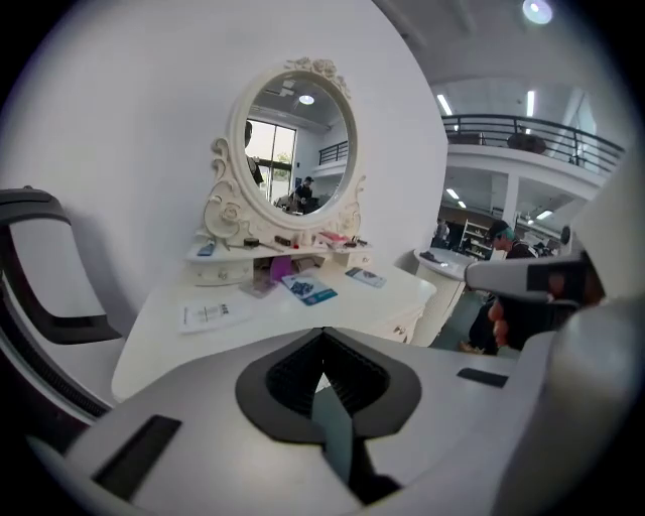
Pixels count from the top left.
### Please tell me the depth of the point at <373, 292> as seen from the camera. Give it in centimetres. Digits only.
47.7

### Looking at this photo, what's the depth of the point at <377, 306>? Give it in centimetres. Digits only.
40.8

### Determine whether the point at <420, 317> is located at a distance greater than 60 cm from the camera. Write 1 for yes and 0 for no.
1

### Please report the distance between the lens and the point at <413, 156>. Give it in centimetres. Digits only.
85.9

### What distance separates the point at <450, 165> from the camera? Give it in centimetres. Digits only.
233.9

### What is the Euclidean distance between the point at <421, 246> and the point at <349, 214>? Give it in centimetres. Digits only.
117.2

